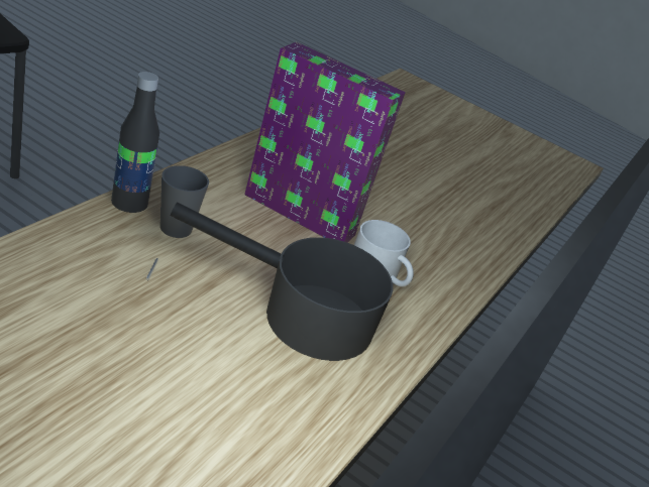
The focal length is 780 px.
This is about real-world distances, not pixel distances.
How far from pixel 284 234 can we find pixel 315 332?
297 mm

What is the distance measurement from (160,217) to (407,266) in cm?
40.1

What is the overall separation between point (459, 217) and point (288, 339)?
1.884ft

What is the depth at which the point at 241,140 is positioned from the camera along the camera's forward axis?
5.137 feet

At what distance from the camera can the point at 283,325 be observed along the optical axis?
1106mm

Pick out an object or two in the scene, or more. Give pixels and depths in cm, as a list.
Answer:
- pot [319,280]: 123.1 cm
- bottle [137,149]: 120.4 cm
- box [321,141]: 128.2 cm
- mug [390,241]: 132.5 cm

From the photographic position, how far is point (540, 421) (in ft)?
7.120

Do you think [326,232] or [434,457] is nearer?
[434,457]

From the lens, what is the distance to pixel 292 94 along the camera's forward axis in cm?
127.1

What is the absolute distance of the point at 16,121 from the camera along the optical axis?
7.625ft

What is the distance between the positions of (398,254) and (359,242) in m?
0.065

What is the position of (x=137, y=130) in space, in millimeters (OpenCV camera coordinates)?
(-286, -173, 1190)

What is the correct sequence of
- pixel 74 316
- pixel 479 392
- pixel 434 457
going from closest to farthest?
1. pixel 434 457
2. pixel 479 392
3. pixel 74 316

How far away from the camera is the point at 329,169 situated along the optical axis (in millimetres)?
1298

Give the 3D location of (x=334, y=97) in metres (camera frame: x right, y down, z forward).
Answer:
(0.016, -0.233, 1.237)

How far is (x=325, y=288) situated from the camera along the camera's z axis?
1237 millimetres

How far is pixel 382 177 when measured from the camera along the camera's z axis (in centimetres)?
159.4
